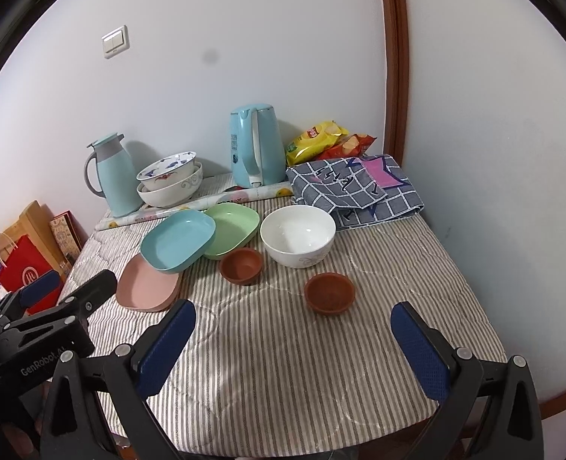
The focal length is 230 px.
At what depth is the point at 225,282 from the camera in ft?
1.237

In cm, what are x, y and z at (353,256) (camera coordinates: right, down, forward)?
(12.3, 4.7, 39.1)

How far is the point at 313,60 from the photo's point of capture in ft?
1.697

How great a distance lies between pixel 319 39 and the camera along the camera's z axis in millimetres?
475

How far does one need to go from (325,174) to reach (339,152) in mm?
91

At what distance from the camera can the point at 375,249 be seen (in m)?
0.396

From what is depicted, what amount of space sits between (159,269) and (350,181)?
1.373 feet

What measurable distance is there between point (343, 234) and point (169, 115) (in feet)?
1.909

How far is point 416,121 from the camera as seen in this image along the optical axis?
1.755 ft

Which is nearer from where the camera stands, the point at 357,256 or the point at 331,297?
the point at 331,297

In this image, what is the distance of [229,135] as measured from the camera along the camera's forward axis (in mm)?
631

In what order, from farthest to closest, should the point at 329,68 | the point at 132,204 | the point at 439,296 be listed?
the point at 132,204 > the point at 329,68 > the point at 439,296

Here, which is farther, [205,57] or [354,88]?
[354,88]

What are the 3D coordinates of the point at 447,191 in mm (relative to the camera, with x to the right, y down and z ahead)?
(416, -100, 472)

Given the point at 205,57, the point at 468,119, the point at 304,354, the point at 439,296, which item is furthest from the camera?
the point at 205,57

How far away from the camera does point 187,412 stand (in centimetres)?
21.2

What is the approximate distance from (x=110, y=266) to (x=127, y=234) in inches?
4.43

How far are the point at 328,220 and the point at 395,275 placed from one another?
149 millimetres

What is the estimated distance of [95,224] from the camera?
2.385 ft

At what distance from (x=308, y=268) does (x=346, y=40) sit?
0.627 metres

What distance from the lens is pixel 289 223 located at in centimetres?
42.1

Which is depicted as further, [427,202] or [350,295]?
[427,202]

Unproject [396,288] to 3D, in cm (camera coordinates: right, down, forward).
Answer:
(18.1, 9.3, 33.0)
